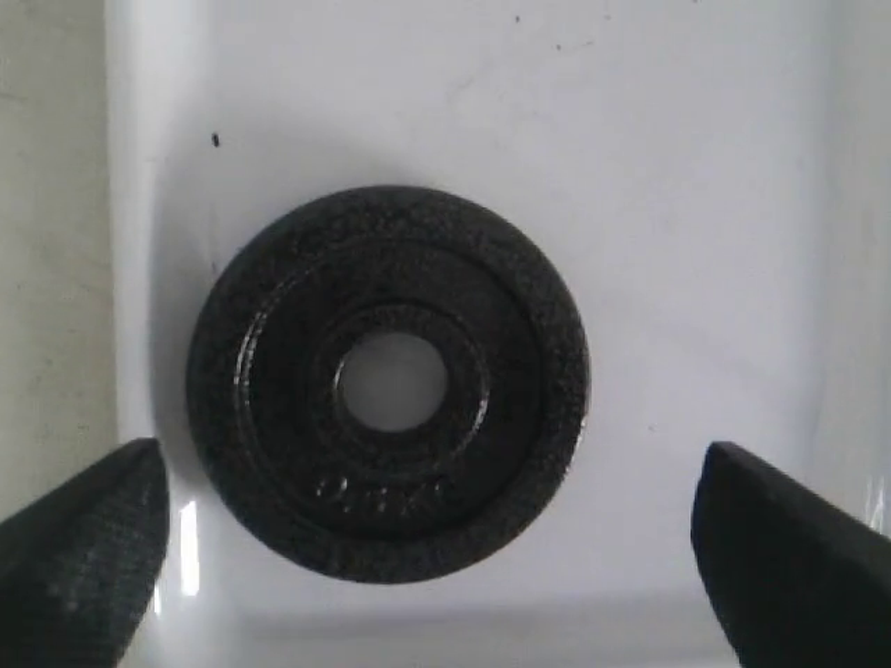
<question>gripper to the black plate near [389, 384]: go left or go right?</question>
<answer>left</answer>
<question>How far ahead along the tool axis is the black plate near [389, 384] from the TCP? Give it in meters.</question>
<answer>0.045</answer>
